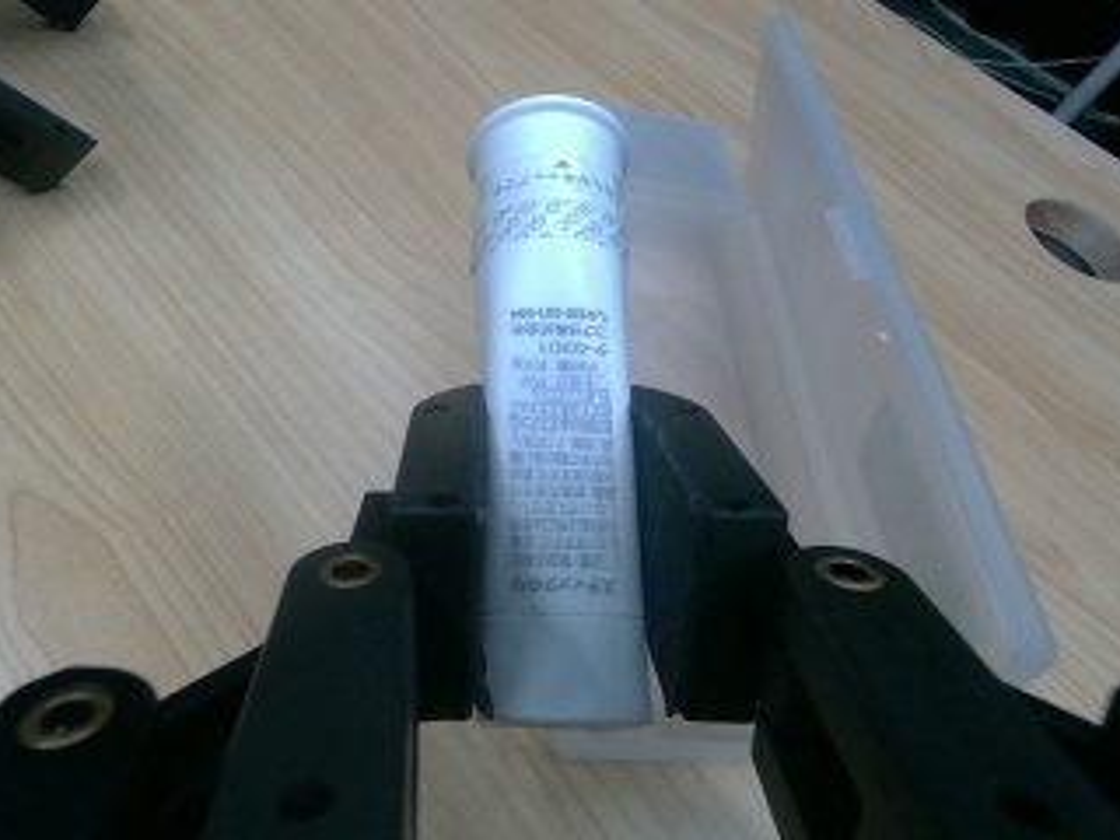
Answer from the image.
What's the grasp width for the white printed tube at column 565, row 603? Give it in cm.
Approximately 1.8 cm.
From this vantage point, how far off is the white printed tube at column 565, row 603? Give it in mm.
Approximately 89 mm.
